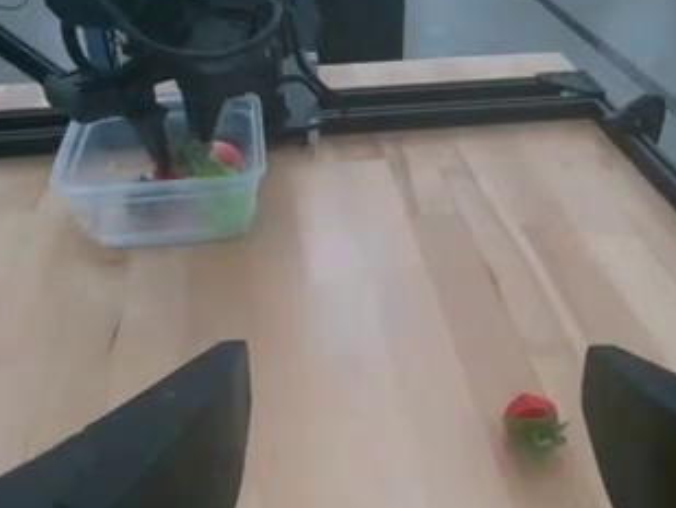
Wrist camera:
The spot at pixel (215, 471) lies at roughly 95 mm from the camera.
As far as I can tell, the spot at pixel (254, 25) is 537 mm from the camera.
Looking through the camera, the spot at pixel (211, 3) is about 532 mm away.
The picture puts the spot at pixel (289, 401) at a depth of 466 mm.
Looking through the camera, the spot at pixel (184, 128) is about 602 mm away.
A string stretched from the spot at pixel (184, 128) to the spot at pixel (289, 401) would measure 262 mm.
